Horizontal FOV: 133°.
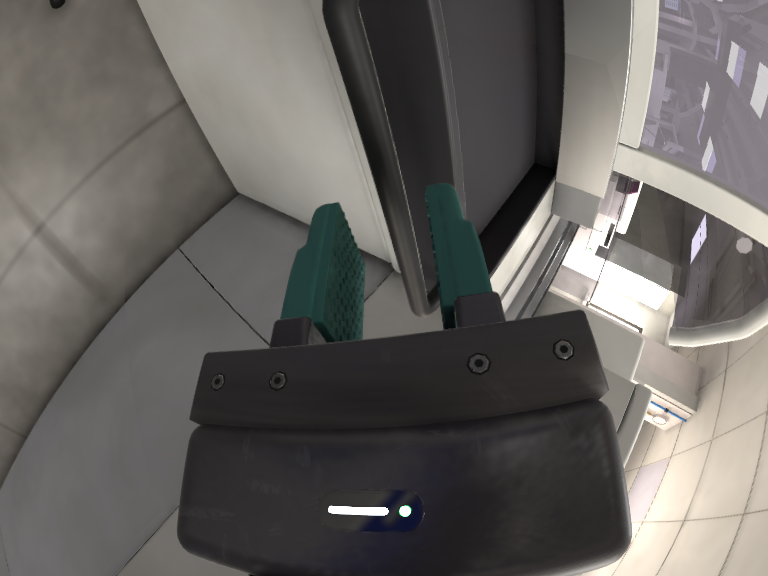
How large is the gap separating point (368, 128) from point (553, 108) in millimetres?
261

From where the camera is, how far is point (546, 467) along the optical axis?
0.05 m

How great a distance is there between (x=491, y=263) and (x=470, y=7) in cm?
19.2

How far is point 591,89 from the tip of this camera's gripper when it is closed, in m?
0.25

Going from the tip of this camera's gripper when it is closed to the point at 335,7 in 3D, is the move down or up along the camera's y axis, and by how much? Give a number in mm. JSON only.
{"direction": "up", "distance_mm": 64}

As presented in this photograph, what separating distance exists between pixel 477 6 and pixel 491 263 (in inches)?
7.61

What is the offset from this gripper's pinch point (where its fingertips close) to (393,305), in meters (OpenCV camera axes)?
(0.011, 0.050, 0.377)

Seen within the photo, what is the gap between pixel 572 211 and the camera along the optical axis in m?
0.50

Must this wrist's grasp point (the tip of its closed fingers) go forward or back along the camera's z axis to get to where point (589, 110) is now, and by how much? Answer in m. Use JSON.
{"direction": "forward", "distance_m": 0.100}

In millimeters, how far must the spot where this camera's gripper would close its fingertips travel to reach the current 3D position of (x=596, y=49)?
251

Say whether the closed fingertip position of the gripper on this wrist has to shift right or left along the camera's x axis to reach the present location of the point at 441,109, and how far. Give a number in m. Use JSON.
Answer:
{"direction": "right", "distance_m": 0.021}

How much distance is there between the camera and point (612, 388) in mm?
484

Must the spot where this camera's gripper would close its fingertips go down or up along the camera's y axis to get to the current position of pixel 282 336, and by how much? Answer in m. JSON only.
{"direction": "down", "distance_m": 0.036}

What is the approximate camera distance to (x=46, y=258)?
1.650ft

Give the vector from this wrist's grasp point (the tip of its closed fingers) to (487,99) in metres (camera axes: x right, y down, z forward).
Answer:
(0.069, -0.109, 0.068)

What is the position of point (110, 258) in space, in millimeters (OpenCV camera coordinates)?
(-719, -78, 656)

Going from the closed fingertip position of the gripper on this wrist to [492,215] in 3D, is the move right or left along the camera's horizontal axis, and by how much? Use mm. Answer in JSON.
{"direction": "right", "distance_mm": 96}

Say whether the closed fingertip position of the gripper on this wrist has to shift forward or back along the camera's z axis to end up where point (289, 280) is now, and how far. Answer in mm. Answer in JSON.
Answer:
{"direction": "back", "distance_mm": 32}

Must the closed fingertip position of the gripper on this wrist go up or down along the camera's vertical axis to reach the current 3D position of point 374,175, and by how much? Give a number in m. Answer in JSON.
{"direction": "up", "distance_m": 0.023}

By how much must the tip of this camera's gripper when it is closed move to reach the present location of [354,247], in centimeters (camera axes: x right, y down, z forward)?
(-1.5, 0.7, -0.1)
